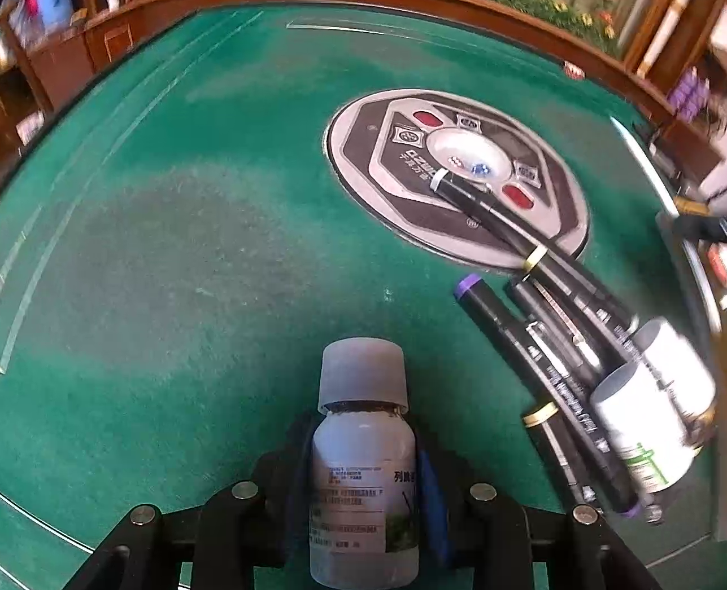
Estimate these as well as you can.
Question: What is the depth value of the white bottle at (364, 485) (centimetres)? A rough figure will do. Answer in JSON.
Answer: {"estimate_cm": 8}

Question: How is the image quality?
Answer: Fairly clear, slightly soft

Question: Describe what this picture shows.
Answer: A small white bottle with a printed label is between two black gripper fingers over a green game table, with dark pens and white containers lying to the right.

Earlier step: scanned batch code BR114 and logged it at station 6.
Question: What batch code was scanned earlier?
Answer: BR114

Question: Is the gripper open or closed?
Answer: It is partly open, with one finger on each side of an item.

